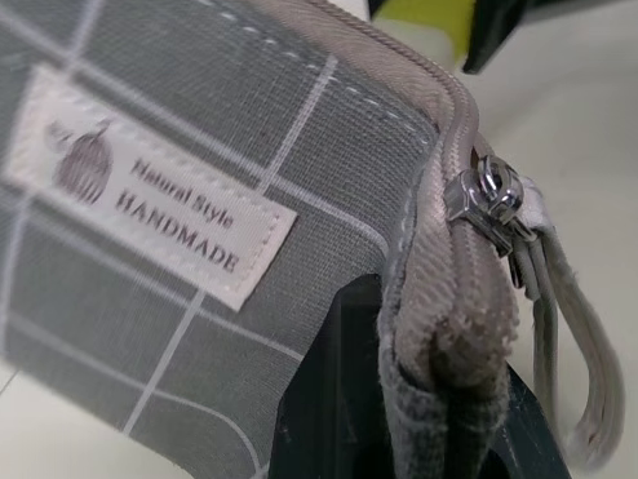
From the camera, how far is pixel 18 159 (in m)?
0.103

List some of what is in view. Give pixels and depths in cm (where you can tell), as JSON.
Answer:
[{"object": "zipper slider", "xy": [490, 203], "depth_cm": 6.6}, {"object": "pale pull cord", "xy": [574, 363]}]

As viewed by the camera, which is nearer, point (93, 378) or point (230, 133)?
point (230, 133)

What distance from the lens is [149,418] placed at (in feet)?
0.409

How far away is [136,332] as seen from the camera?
112 millimetres

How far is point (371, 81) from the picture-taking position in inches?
3.36

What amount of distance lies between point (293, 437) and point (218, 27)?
0.066 meters

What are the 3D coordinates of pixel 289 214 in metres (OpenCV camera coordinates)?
(-0.005, -0.004, 0.095)

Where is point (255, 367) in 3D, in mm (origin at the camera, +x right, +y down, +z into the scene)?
(-14, 28, 110)

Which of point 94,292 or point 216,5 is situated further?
point 94,292

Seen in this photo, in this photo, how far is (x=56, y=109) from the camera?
98mm

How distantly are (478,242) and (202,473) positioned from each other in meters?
0.102

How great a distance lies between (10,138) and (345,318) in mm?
77

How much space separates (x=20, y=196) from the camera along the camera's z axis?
0.107 meters

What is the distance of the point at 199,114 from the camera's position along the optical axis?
0.092 meters

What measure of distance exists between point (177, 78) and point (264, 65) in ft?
0.052

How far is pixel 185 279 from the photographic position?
10.3 centimetres
